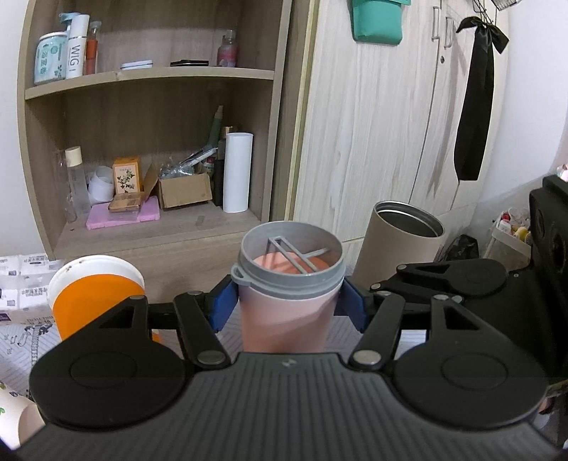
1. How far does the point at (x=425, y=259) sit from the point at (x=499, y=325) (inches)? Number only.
4.9
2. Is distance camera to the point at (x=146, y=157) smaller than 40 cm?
no
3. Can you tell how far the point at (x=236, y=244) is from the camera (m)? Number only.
0.537
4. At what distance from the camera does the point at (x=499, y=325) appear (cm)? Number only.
9.4
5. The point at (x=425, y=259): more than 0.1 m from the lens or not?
yes
